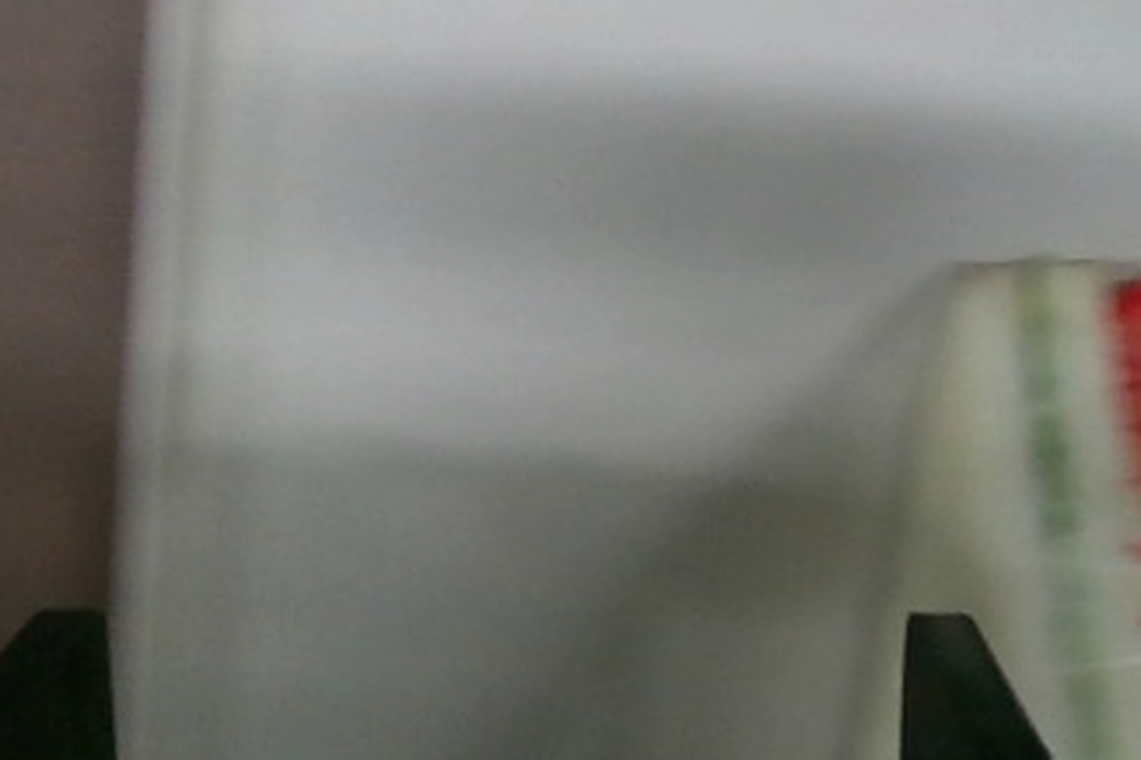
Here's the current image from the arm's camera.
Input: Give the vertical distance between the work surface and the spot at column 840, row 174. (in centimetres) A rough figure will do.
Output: 0
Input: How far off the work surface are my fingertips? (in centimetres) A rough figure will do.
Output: 10
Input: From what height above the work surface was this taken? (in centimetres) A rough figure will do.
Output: 25
